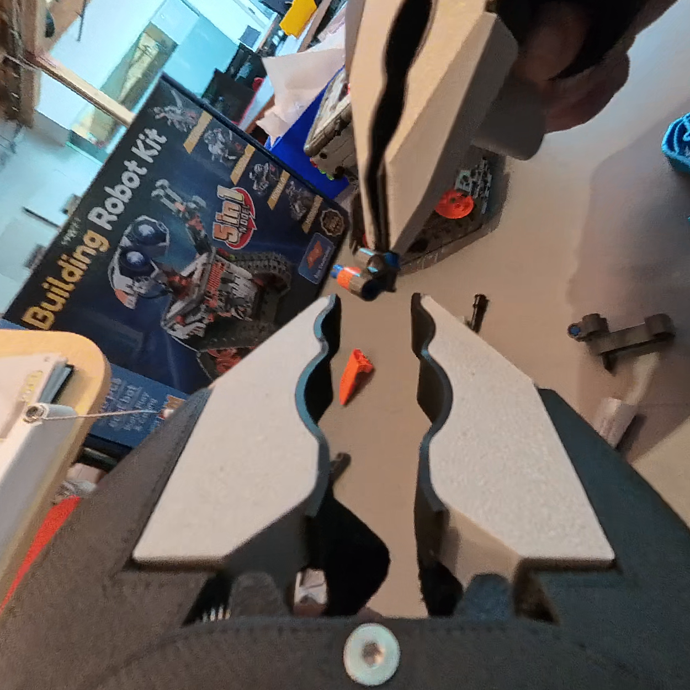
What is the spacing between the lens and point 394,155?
12.7 centimetres

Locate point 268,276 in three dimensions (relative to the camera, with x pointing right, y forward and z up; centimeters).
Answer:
(-7.4, 46.1, 7.0)

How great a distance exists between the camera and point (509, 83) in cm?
13.6

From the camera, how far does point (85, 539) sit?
0.224 ft

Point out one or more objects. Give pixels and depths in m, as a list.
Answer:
- partial build (376, 271): 0.137 m
- kit box (190, 246): 0.424 m
- dark linkage (620, 335): 0.184 m

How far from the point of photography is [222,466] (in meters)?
0.08

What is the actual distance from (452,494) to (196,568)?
0.04m

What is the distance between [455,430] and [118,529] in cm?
5.7

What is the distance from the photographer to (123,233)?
0.40 m

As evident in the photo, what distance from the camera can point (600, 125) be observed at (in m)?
0.27

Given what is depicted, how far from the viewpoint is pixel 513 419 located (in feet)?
0.28

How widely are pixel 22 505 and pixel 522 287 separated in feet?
1.00

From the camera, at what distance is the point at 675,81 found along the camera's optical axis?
0.23 m

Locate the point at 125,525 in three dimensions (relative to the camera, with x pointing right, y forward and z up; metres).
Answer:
(-0.033, 0.070, -0.027)
